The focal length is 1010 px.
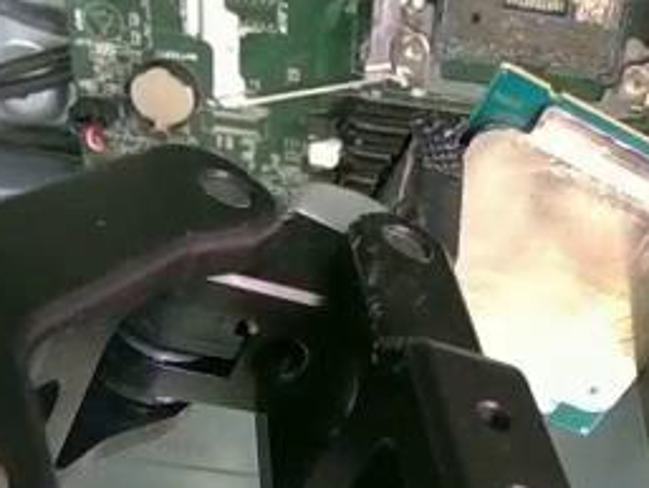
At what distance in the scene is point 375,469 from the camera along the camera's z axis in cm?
9.0

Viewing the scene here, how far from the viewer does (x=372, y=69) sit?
31.9cm

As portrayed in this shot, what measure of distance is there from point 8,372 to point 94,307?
13mm

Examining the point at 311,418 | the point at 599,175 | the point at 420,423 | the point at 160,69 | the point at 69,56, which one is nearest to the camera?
the point at 420,423

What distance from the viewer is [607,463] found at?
0.860 ft

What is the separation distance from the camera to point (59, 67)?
13.97 inches

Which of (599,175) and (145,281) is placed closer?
(145,281)

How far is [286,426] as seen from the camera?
111 millimetres

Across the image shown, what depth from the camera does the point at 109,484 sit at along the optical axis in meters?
0.24

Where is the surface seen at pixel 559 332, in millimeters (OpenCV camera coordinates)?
(37, 14, 155)

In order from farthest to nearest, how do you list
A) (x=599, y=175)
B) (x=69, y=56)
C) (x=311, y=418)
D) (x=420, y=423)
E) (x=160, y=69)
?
(x=69, y=56), (x=160, y=69), (x=599, y=175), (x=311, y=418), (x=420, y=423)

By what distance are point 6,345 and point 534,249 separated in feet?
0.28

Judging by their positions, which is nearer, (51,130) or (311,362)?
(311,362)

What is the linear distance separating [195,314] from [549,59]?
225 millimetres

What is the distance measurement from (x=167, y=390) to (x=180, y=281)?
16 mm

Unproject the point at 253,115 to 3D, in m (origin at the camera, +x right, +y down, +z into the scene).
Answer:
(-0.022, -0.042, 0.340)

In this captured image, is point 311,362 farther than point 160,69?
No

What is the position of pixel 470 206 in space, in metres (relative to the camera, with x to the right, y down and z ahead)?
(0.021, -0.005, 0.141)

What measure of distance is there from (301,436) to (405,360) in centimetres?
2.3

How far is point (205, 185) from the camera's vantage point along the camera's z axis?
108mm

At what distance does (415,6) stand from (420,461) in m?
0.24

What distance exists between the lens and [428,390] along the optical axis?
84 millimetres

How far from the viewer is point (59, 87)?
36.6 centimetres
